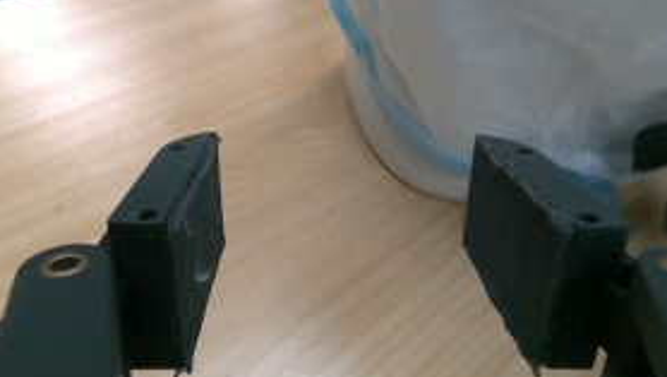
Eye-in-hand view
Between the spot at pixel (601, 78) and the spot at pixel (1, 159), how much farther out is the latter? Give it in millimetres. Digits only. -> 56
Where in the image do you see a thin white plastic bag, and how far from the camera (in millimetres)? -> (572, 13), 208 millimetres
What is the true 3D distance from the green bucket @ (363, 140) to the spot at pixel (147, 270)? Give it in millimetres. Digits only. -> not in frame
